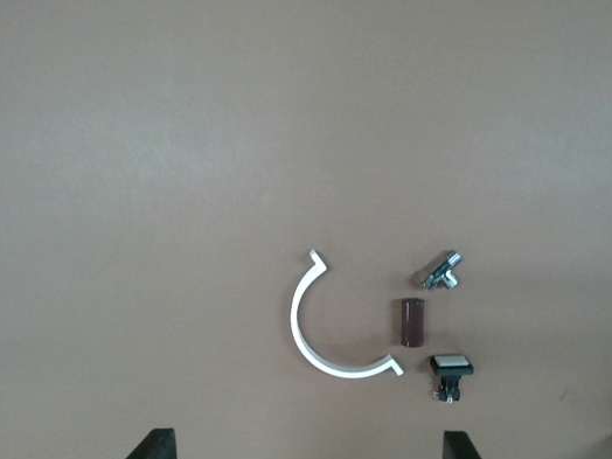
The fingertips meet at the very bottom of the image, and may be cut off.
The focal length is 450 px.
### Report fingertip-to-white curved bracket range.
43.8 cm

